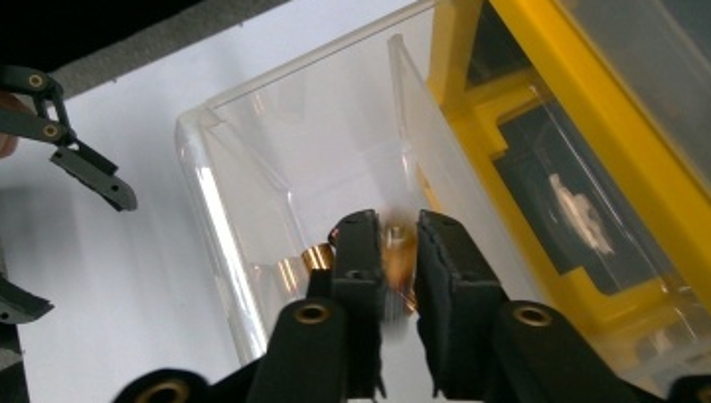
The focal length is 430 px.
What distance separates the surface at 662,161 from the camera? In cm, please. Roughly is fine. Format: JSON Answer: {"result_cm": 10}
closer one? the surface at 157,123 / the surface at 232,10
Format: JSON Answer: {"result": "surface at 157,123"}
depth check: the surface at 36,324 vs the surface at 453,172, which is farther
Format: JSON Answer: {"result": "surface at 36,324"}
In this picture, how far from the camera is the surface at 83,388? In cm, please. Roughly is fine. Format: JSON Answer: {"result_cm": 31}
how far away is the surface at 143,222 from the camera in this shot
In cm, please. Roughly is fine. Format: JSON Answer: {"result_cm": 35}
